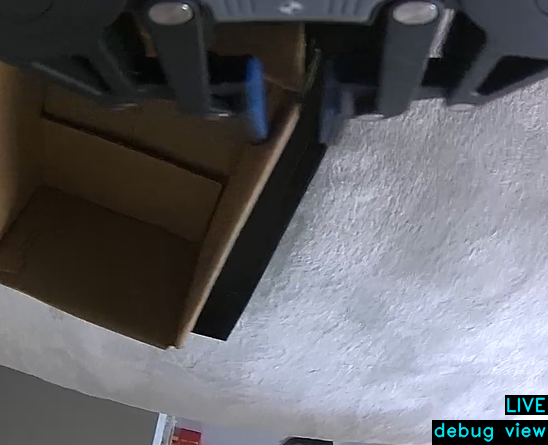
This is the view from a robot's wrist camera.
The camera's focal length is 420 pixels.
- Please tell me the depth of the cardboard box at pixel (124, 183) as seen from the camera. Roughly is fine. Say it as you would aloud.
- Two hundred sixty-six millimetres.
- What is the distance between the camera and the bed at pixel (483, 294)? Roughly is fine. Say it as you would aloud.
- Three hundred forty-eight millimetres.
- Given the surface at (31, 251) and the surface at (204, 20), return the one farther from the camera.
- The surface at (31, 251).
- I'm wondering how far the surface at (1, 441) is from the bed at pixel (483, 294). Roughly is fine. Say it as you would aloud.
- One thousand six hundred thirty-seven millimetres.
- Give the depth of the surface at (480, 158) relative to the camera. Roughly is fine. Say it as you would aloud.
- Two hundred fifty millimetres.
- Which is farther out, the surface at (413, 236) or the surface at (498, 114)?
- The surface at (413, 236).
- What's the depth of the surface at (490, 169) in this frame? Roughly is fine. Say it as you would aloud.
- Two hundred fifty-five millimetres.
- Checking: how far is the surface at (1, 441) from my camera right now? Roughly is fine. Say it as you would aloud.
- One thousand one hundred forty-eight millimetres.
